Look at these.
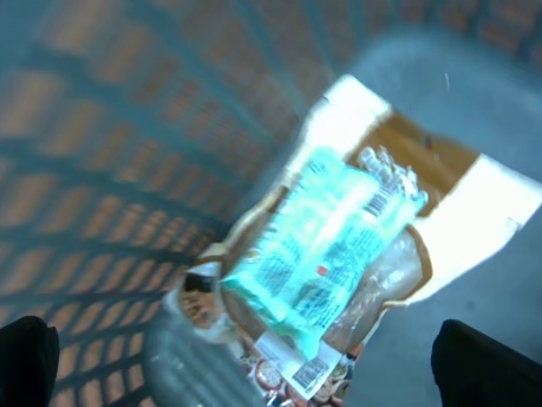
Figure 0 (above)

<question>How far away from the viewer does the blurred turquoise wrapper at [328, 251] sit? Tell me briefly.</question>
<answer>Estimated at 24.7 cm.</answer>
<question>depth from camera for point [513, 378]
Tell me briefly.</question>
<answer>Approximately 7.3 cm.</answer>
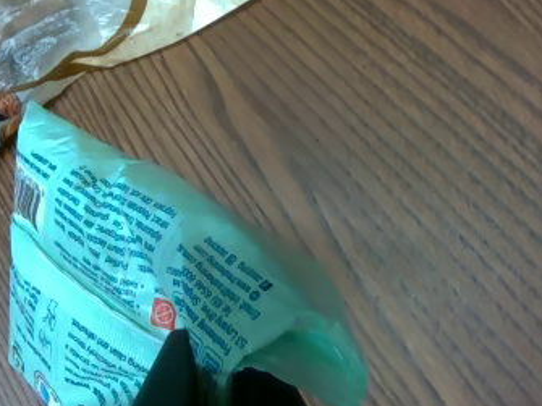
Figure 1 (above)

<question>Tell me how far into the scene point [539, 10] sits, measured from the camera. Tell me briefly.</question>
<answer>23.6 cm.</answer>
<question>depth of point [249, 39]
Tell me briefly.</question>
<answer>Somewhere near 23.7 cm.</answer>
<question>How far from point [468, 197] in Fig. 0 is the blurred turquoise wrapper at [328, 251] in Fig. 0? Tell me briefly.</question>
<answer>Best guess: 10.3 cm.</answer>
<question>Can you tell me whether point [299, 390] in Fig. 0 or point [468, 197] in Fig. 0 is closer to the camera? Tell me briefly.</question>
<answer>point [299, 390] in Fig. 0</answer>
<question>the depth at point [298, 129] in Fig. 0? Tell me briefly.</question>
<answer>About 28.1 cm from the camera.</answer>
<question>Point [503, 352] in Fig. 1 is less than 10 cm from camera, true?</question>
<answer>no</answer>
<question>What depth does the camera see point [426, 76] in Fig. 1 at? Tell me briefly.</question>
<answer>It's roughly 23.1 cm from the lens.</answer>
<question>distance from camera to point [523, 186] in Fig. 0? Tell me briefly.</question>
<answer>Around 26.7 cm.</answer>
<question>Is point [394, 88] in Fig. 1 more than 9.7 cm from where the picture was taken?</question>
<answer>yes</answer>
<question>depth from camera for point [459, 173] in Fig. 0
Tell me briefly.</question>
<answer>Somewhere near 27.3 cm.</answer>
